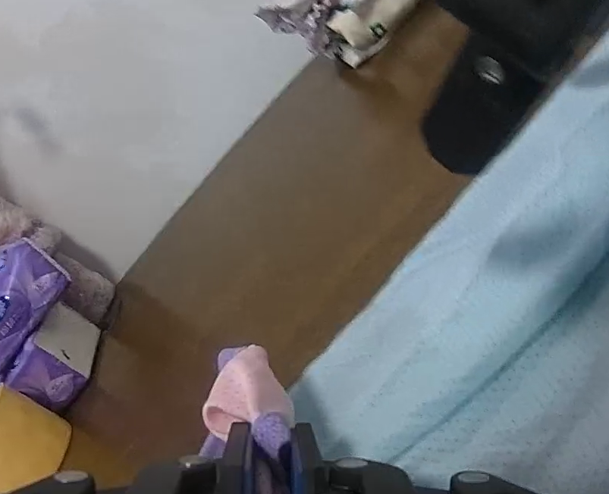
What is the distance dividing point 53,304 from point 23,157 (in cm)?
25.7

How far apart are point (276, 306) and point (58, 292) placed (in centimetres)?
30.5

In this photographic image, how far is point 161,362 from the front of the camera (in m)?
0.39

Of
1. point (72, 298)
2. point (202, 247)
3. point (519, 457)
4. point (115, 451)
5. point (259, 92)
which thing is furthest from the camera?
point (259, 92)

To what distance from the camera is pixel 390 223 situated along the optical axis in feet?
0.89

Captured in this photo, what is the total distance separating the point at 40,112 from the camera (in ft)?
2.12

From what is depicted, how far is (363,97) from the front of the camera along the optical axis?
0.42m

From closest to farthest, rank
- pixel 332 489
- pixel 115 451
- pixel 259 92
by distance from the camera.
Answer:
1. pixel 332 489
2. pixel 115 451
3. pixel 259 92

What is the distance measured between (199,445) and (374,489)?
0.644ft

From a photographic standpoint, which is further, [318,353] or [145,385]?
[145,385]

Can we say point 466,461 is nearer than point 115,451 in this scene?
Yes

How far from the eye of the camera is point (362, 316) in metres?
0.22

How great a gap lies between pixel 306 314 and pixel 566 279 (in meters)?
0.15

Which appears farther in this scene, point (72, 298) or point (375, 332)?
point (72, 298)

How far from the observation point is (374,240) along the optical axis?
27.1cm

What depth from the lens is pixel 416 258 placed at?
0.21 meters

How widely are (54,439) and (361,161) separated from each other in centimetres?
34.8

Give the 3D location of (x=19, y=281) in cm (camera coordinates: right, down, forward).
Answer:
(-27.2, 2.9, 49.1)

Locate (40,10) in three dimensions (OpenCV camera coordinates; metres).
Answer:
(-0.319, -0.302, 0.602)

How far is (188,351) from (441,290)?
0.713 ft

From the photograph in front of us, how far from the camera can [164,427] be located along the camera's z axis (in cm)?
31.6

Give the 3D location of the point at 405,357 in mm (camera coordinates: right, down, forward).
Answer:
(34, 37, 187)

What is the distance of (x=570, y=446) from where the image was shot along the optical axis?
119mm
